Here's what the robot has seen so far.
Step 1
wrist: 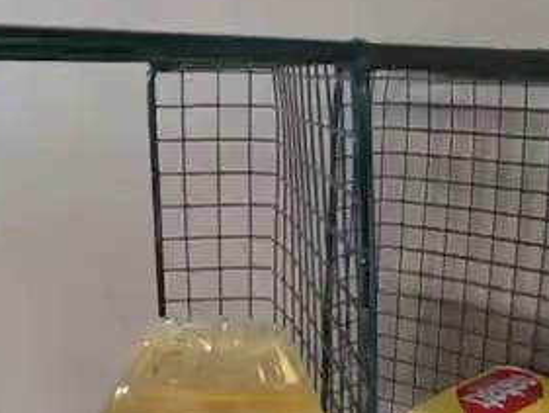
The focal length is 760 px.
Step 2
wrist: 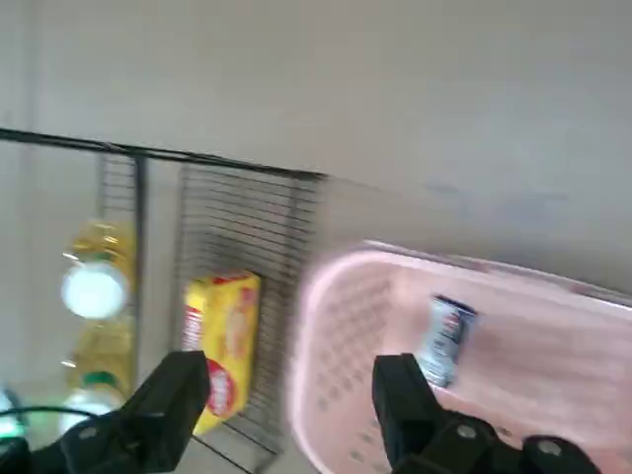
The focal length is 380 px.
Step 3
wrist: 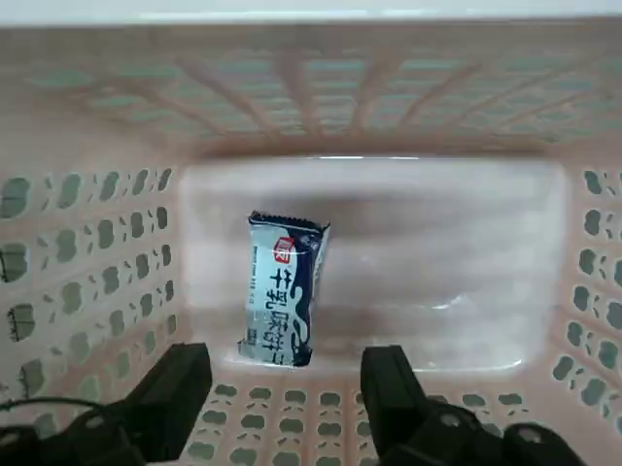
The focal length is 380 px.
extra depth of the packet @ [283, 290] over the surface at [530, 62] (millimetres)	137
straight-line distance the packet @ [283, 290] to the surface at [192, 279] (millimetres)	63
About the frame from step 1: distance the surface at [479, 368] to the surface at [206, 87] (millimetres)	249
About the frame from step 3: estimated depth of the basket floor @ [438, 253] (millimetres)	233
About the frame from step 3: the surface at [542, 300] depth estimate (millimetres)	233
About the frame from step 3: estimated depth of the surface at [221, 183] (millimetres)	230
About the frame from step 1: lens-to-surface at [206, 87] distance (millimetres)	504
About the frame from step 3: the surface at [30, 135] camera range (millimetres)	110
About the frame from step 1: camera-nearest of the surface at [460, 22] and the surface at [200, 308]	surface at [460, 22]
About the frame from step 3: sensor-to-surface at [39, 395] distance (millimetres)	137
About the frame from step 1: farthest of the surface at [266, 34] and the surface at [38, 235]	surface at [38, 235]
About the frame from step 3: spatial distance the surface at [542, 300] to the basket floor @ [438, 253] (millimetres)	72
